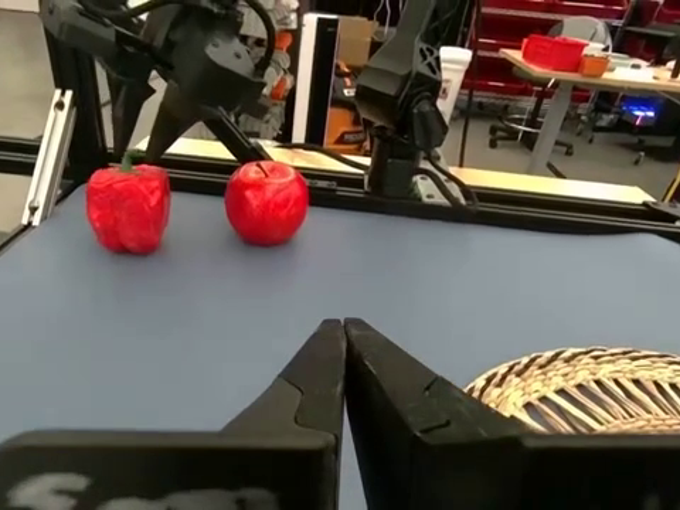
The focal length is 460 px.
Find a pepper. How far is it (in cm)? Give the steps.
Location: (129, 199)
Opposite edges: (128, 152), (128, 251)
Apparent size = 251 − 152 = 99 px
Real size ≈ 8.6 cm
Depth = focal length × real size / apparent size = 460 × 8.6 / 99 = 40.0 cm
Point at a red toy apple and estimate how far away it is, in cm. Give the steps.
Location: (268, 186)
Opposite edges: (225, 204), (308, 204)
Apparent size = 308 − 225 = 83 px
Real size ≈ 7.6 cm
Depth = focal length × real size / apparent size = 460 × 7.6 / 83 = 42.1 cm
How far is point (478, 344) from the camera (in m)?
0.348
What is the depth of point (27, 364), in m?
0.300
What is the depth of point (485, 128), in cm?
383.0
